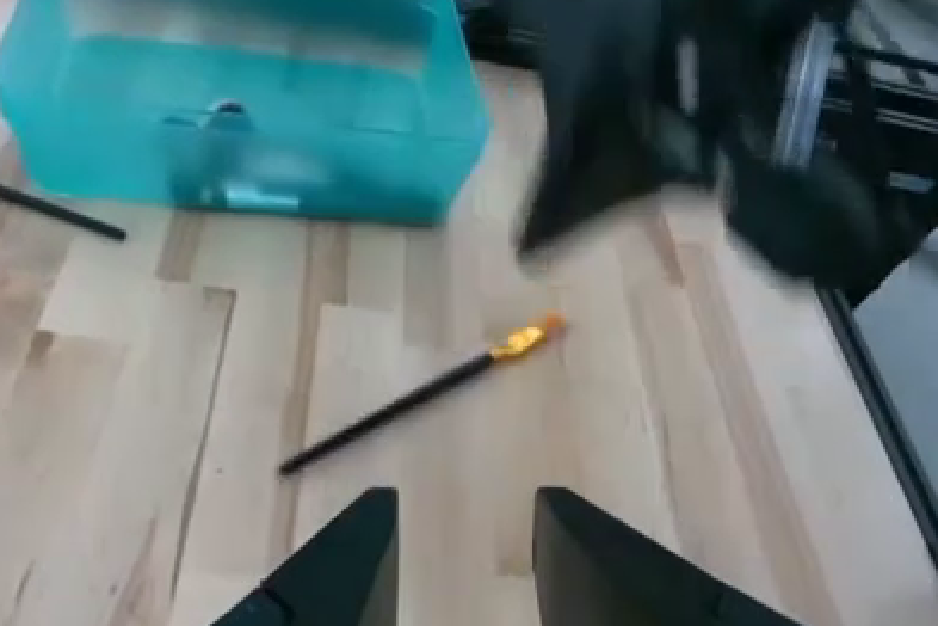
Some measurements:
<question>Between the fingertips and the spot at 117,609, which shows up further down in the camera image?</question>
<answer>the spot at 117,609</answer>
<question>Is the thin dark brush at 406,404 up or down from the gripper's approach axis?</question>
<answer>down</answer>
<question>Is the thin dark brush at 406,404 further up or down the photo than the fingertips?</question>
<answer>up</answer>
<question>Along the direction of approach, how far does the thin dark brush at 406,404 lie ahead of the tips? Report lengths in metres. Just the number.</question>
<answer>0.256</answer>
